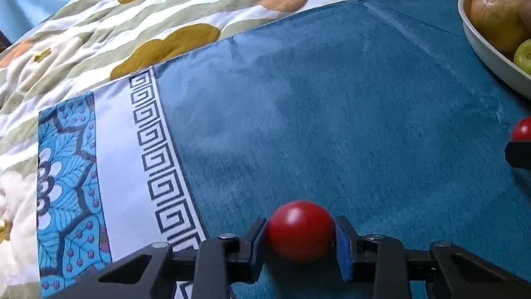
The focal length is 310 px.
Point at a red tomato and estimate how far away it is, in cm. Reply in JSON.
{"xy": [301, 227], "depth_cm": 13.7}
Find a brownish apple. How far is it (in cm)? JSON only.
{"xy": [494, 7], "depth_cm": 22.5}
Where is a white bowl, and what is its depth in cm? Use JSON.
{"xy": [524, 83], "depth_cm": 20.4}
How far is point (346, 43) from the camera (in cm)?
27.0
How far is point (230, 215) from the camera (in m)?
0.177
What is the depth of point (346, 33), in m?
0.279
